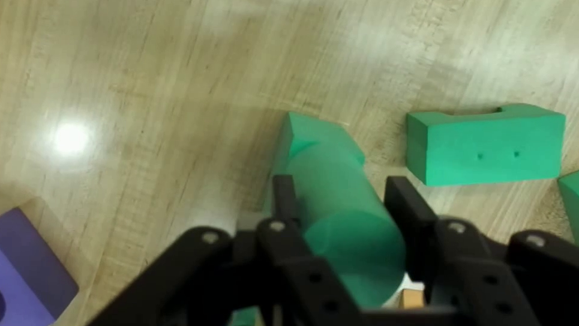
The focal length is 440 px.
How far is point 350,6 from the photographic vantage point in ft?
0.884

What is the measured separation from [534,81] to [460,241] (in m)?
0.207

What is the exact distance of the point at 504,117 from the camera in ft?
0.844

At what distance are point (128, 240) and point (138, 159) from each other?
0.200ft

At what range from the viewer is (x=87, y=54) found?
0.897ft

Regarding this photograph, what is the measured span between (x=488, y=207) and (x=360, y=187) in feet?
0.597

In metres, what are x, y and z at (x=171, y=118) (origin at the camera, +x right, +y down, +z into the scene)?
(-0.078, -0.029, 0.286)

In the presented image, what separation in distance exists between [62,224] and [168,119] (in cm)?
11.0

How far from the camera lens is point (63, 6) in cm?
26.5

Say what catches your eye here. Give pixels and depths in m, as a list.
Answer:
- green cylinder (355, 240): 0.143 m

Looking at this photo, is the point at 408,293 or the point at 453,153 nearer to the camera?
the point at 453,153

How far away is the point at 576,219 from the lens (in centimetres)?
29.9

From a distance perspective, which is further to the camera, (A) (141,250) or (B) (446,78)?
(A) (141,250)

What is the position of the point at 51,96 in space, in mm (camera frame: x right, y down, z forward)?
(-157, -44, 280)

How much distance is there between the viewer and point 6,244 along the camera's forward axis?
0.274 meters

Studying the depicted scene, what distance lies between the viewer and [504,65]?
0.922 ft

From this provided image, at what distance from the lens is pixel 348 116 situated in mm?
287
